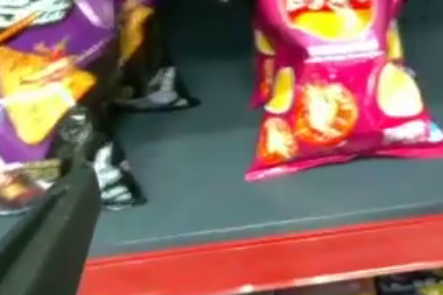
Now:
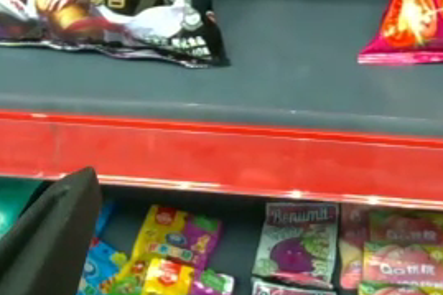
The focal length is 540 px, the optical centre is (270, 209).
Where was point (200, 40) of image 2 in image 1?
[120, 189]
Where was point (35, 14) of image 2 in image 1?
out of view
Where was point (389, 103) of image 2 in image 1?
[273, 210]
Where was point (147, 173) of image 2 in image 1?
out of view
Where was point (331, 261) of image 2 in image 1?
out of view
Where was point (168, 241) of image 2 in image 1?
out of view
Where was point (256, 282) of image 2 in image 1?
out of view
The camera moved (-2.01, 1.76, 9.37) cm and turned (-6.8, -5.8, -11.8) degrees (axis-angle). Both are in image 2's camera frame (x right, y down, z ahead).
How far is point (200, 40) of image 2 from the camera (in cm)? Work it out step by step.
In image 1: (120, 189)
Lens distortion: small
Corrected for the turn = (120, 189) rotated by (6.8, 5.8, 11.8) degrees = (189, 101)
Disparity in y = 101 - 40 = 61 px
Pixels from centre = 101 - 209 = -108 px
Depth = (focal length * move down - pixels from centre * move ahead) / disparity = (540 * 1.76 - (-108) * 9.37) / 61 = (950.4 - (-1011.96)) / 61 = 1962.36 / 61 = 32.2 cm
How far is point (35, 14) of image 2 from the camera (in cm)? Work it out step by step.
In image 1: out of view, so can't triangulate
Estimated depth: about 32.8 cm
